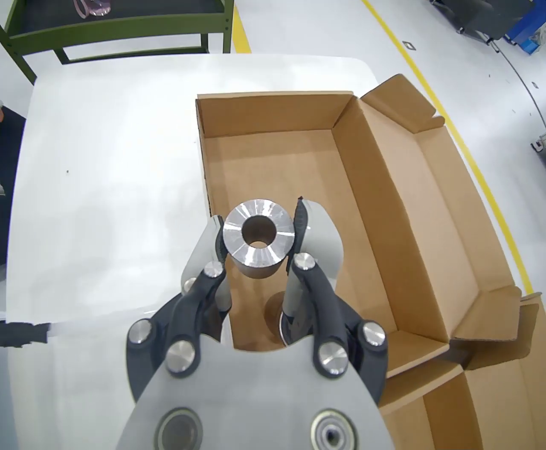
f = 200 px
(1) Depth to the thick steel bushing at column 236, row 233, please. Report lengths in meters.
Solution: about 0.111 meters
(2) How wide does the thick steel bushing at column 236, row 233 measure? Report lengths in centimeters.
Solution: about 3.9 centimeters
